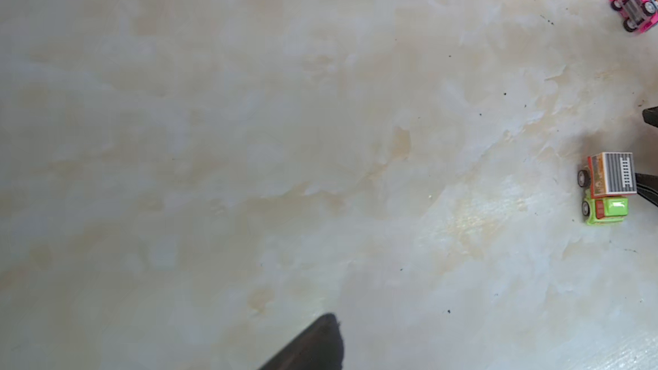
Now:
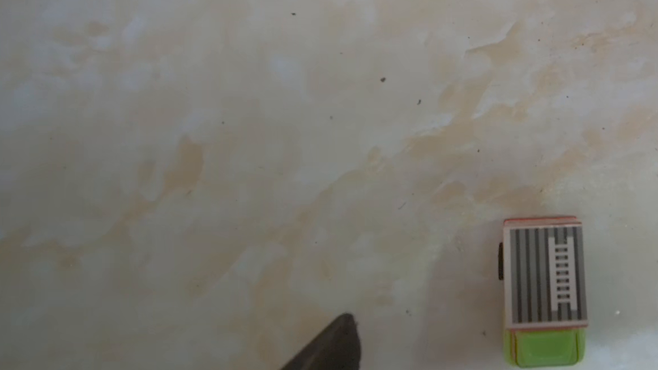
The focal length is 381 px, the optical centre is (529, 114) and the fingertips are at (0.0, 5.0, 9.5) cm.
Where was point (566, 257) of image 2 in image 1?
[626, 165]
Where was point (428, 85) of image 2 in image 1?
[528, 97]
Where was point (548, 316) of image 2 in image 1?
[622, 189]
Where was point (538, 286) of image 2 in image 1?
[617, 177]
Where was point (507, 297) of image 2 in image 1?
[605, 181]
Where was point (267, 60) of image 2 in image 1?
[439, 81]
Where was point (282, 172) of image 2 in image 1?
[458, 145]
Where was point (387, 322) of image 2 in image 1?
[526, 219]
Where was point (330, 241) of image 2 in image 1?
[490, 180]
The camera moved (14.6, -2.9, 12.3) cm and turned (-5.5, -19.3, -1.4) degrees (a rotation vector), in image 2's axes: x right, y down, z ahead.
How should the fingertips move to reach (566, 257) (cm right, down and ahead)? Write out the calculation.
Match in image 1: (626, 165)
Lens distortion: small
Corrected for the turn = (626, 165) rotated by (5.5, 19.3, 1.4) degrees = (779, 137)
Shift in x = 779 - 566 = 213 px
Pixels from centre = 779 - 529 = 250 px
Depth = (focal length * move right - pixels from centre * move ahead) / shift = (381 * 14.6 - 250 * 12.3) / 213 = (5562.6 - 3075) / 213 = 2487.6 / 213 = 11.7 cm
Right of the camera: about 1.1 cm
Down from the camera: about 4.1 cm
From the fingertips = (right, down, depth) - fingertips = (1.1, 4.1, 11.7) - (0.0, 5.0, 9.5) = (1.1, -0.9, 2.2) cm
Would the fingertips close on that exact spot? no
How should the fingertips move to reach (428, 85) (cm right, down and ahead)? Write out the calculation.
Match in image 1: (528, 97)
Lens distortion: small
Corrected for the turn = (528, 97) rotated by (5.5, 19.3, 1.4) degrees = (663, 59)
Shift in x = 663 - 428 = 235 px
Pixels from centre = 663 - 529 = 134 px
Depth = (focal length * move right - pixels from centre * move ahead) / shift = (381 * 14.6 - 134 * 12.3) / 235 = (5562.6 - 1648.2) / 235 = 3914.4 / 235 = 16.7 cm
Right of the camera = (x - centre x) * depth / focal length = (428 - 529) * 16.7 / 381 = -4.4 cm
Down from the camera = (y - centre y) * depth / focal length = (85 - 114) * 16.7 / 381 = -1.3 cm
From the fingertips = (right, down, depth) - fingertips = (-4.4, -1.3, 16.7) - (0.0, 5.0, 9.5) = (-4.4, -6.3, 7.2) cm
Would the fingertips close on that exact spot? no
